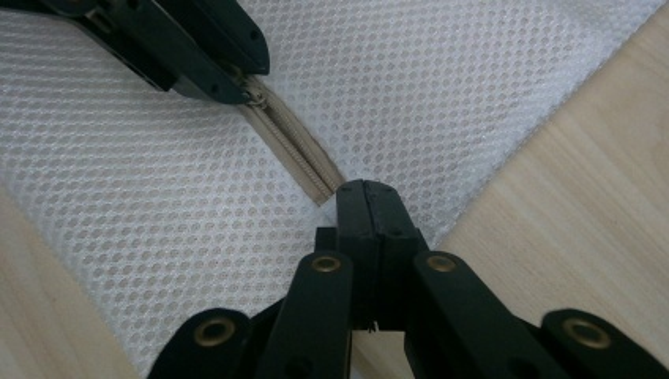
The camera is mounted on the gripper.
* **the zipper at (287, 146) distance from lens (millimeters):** 120
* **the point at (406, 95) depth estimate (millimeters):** 123
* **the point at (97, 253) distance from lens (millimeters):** 99
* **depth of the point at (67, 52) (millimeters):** 125
